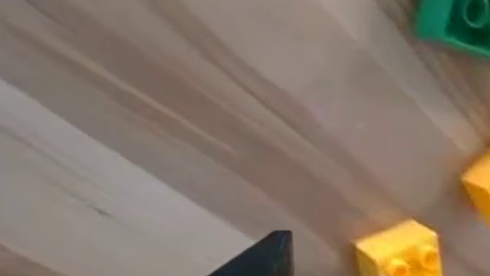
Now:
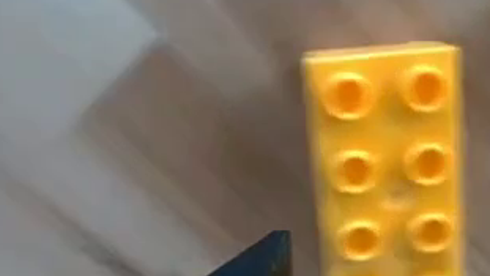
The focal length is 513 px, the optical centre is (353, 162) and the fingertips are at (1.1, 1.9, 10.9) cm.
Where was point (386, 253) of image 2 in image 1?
out of view
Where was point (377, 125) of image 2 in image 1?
out of view
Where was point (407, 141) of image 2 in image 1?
out of view
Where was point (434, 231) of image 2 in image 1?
out of view
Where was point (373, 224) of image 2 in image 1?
out of view
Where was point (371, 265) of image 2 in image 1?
out of view
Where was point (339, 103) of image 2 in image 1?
[395, 274]
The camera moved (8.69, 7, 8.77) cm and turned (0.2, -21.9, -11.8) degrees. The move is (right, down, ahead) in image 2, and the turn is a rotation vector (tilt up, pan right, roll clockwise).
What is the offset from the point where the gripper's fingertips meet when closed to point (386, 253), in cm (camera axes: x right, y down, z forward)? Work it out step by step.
In image 1: out of view, so can't triangulate
Depth by eye ≈ 11.2 cm
Right of the camera = (x − centre x) × depth ÷ focal length = (386 − 353) × 11.2 ÷ 513 = 0.7 cm
Down from the camera = (y − centre y) × depth ÷ focal length = (253 − 162) × 11.2 ÷ 513 = 2.0 cm
From the fingertips = (right, down, depth) − fingertips = (0.7, 2.0, 11.2) − (1.1, 1.9, 10.9) = (-0.4, 0.1, 0.3) cm
Between the fingers? yes
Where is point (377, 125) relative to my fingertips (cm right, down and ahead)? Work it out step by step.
In image 1: out of view, so can't triangulate
Depth by eye ≈ 10.5 cm
Right of the camera = (x − centre x) × depth ÷ focal length = (377 − 353) × 10.5 ÷ 513 = 0.5 cm
Down from the camera = (y − centre y) × depth ÷ focal length = (125 − 162) × 10.5 ÷ 513 = -0.8 cm
From the fingertips = (right, down, depth) − fingertips = (0.5, -0.8, 10.5) − (1.1, 1.9, 10.9) = (-0.6, -2.7, -0.4) cm
Between the fingers? no
